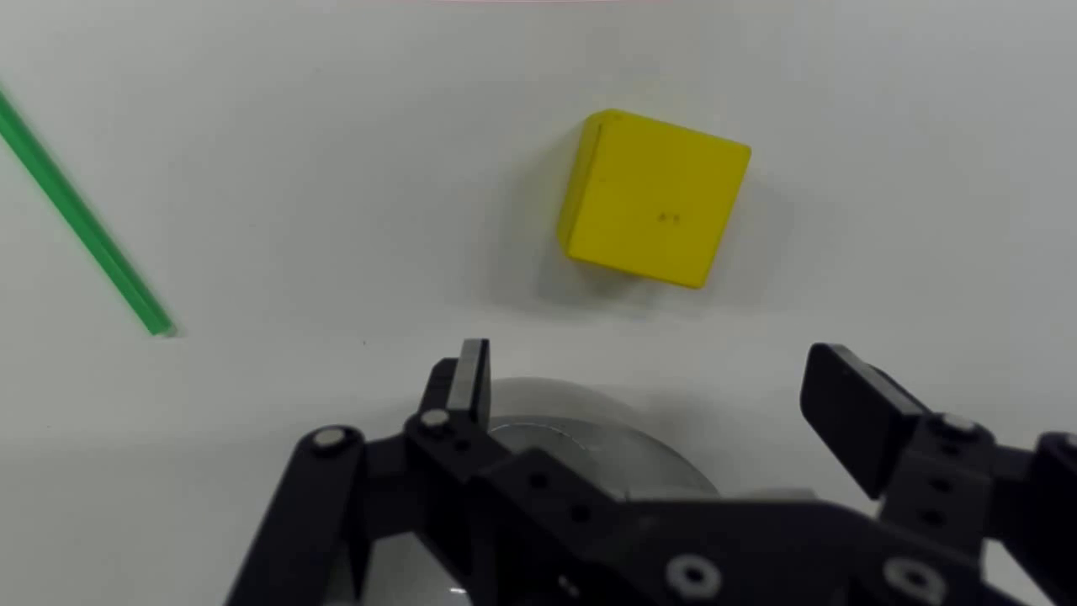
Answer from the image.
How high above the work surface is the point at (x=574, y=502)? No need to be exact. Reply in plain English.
Its height is 163mm.
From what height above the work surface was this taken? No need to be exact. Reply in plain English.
The camera is at 238mm.
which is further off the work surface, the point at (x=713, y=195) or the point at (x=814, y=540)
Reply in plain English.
It's the point at (x=814, y=540).
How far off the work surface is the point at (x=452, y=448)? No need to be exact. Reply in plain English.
It's 142mm up.
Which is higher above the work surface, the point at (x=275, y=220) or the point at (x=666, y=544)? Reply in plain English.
The point at (x=666, y=544) is higher.
